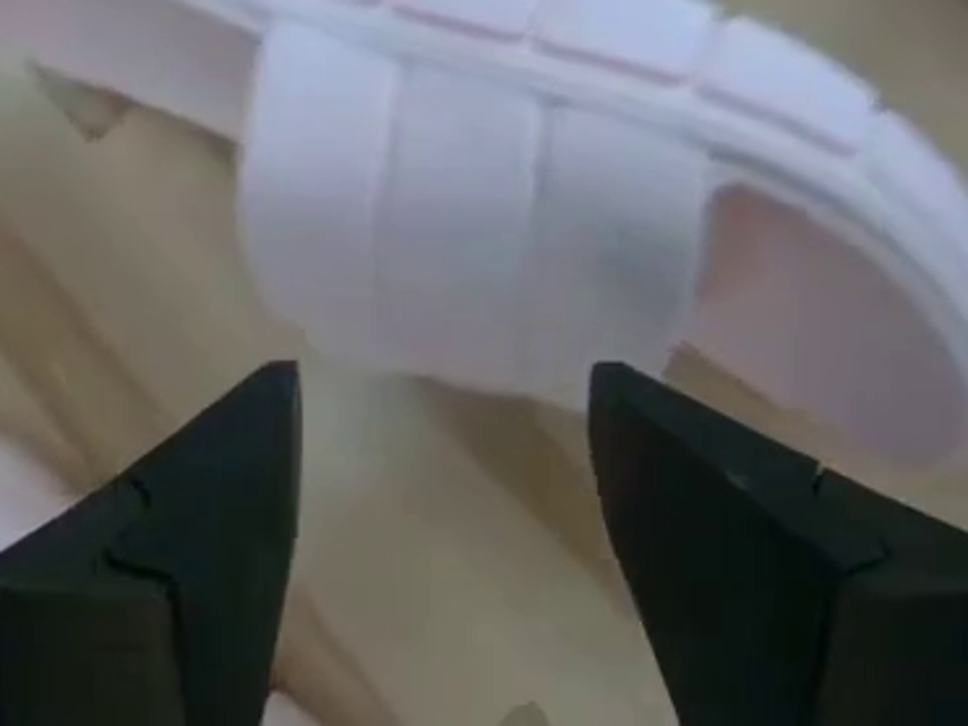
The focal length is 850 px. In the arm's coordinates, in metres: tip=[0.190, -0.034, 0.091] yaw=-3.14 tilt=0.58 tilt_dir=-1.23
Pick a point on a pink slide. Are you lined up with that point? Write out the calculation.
Pink slide: at (572, 178)
Spot straight below the gripper: (499, 398)
Gap right in the picture: about 0.014 m
Gap up in the picture: about 0.031 m
Picture right, in the arm's axes = (cos(yaw), sin(yaw)) = (cos(-3.14), sin(-3.14)) = (-1.000, -0.002)
Picture up, in the arm's axes = (-sin(yaw), cos(yaw)) = (0.002, -1.000)
Move = gap right * picture right + gap up * picture up = 0.014 * (-1.000, -0.002) + 0.031 * (0.002, -1.000) = (-0.014, -0.031) m
Goal = tip + move = (0.190, -0.034) + (-0.014, -0.031) = (0.176, -0.065) m
Length of the move = sqrt((-0.014)^2 + (-0.031)^2) = 0.034 m
Lined up (within 0.02 m)? 0.034 >= 0.02, so no
